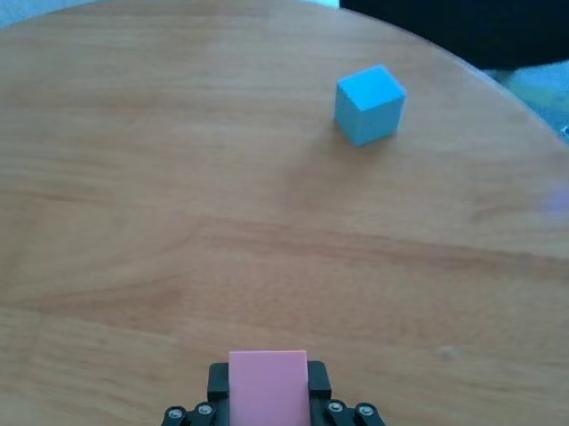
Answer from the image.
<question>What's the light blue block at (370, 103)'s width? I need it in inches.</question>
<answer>Approximately 1.8 in.</answer>
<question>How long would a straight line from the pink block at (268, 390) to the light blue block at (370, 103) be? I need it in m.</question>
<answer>Around 0.180 m.</answer>
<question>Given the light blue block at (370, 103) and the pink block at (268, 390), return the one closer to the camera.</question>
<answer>I'd say the pink block.</answer>
